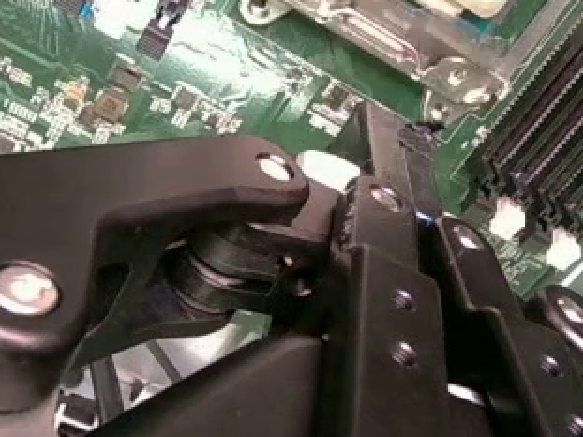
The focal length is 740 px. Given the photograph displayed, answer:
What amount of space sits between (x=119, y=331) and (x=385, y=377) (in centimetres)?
4.1

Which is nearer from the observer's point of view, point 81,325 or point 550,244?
point 81,325

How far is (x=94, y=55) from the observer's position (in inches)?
7.64

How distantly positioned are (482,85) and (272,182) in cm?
10.2

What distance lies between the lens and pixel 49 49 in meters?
0.193

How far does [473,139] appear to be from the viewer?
0.206m

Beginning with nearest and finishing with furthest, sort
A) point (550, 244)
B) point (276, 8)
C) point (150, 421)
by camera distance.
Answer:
point (150, 421), point (276, 8), point (550, 244)

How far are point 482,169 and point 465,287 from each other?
3.81 inches

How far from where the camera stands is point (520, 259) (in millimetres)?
229

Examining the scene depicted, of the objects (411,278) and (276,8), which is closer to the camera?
(411,278)

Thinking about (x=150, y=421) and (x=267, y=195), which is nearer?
(x=150, y=421)

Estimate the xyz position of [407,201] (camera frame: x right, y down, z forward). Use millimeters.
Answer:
(20, -3, 129)

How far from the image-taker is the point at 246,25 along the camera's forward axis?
189mm

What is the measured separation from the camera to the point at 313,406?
78mm

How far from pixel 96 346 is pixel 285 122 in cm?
11.7

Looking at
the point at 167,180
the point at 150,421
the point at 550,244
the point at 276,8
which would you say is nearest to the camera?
the point at 150,421

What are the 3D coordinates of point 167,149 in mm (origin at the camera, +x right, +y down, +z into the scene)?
(-17, -10, 103)

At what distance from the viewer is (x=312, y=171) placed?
13.2cm

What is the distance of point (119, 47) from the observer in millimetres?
193

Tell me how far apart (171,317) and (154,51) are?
105 millimetres

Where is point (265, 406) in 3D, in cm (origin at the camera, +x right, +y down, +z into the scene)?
(-0.3, 1.9, 7.6)

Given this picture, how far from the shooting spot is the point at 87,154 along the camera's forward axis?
0.305ft
